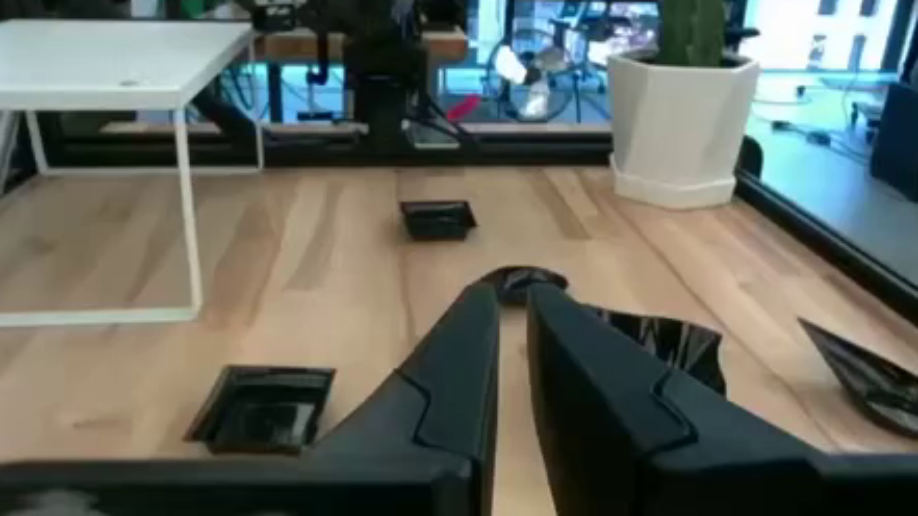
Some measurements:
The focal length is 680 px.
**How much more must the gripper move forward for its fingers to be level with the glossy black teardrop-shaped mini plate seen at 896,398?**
~22 centimeters

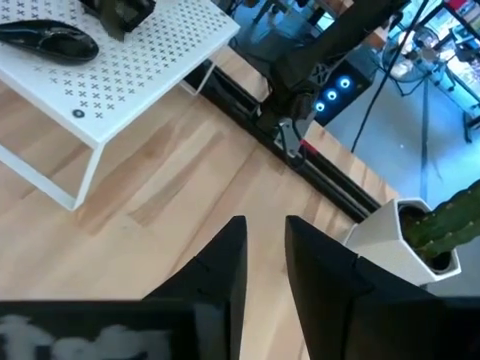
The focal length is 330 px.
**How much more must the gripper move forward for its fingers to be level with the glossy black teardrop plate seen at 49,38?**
~21 centimeters

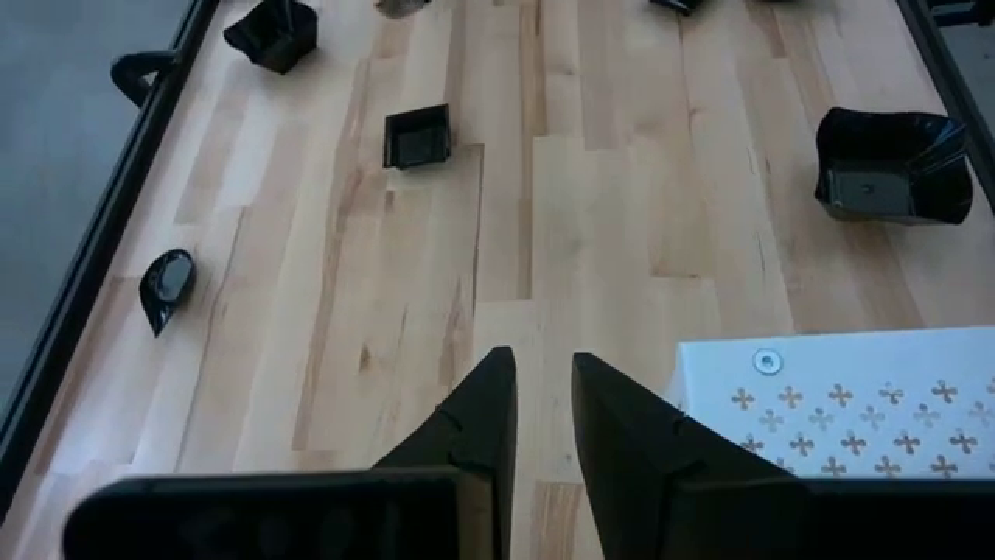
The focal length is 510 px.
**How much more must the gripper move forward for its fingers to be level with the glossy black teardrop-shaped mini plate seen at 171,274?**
~32 centimeters

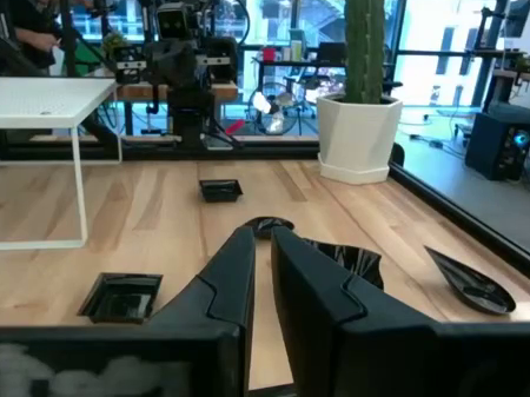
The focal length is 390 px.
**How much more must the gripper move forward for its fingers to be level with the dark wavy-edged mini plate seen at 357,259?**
~26 centimeters

